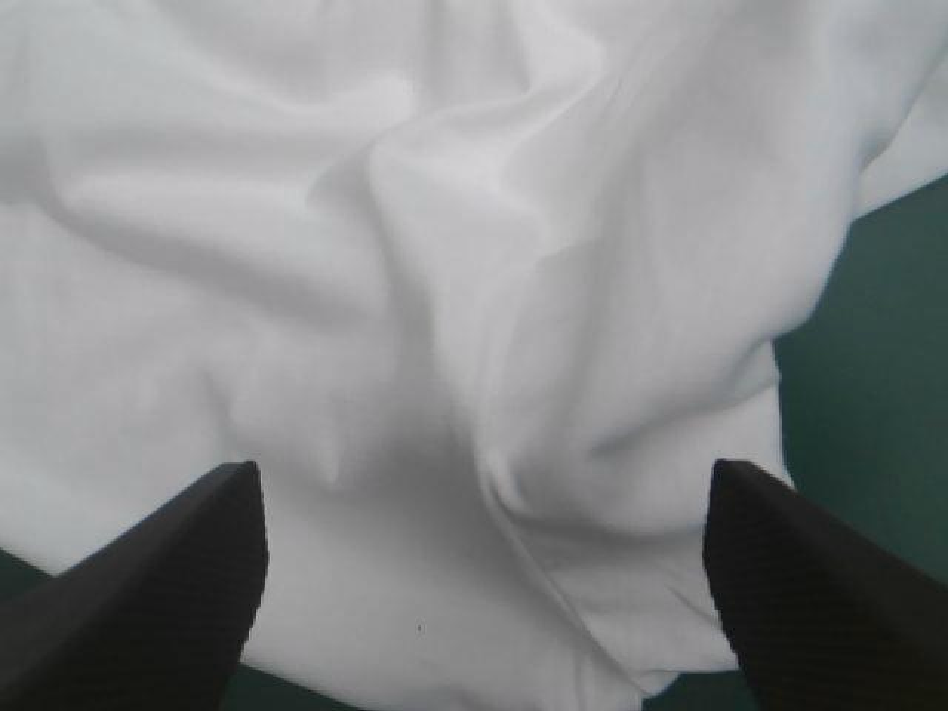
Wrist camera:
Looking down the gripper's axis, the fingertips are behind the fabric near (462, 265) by 9 cm.
